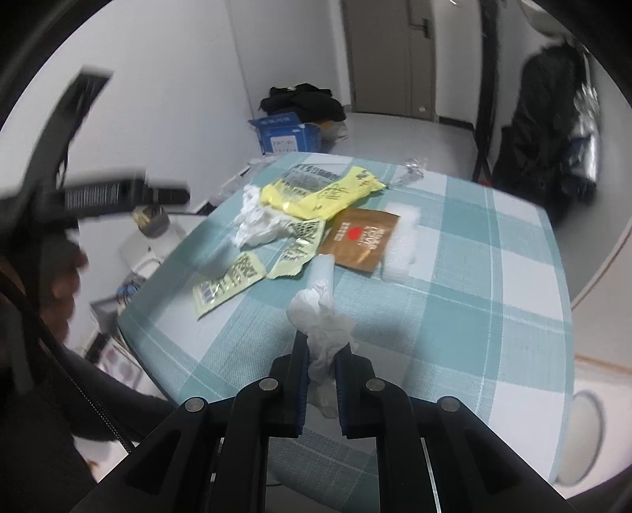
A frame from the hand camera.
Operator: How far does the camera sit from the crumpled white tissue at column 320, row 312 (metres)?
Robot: 0.114 m
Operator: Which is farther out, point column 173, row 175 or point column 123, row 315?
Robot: Point column 173, row 175
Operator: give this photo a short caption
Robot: gripper tidying a cluttered table
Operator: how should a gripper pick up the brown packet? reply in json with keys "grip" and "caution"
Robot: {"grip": "pinch it gently by a free edge", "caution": "don't drag along the wrappers lying next to it"}
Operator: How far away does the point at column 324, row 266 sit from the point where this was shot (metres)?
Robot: 0.193 m
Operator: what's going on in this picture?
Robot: a black two-fingered gripper is holding a crumpled white tissue over a table with a checked cloth and assorted wrappers and packets, while a hand holds another black device on the left.
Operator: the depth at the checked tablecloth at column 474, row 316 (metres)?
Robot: 0.162 m
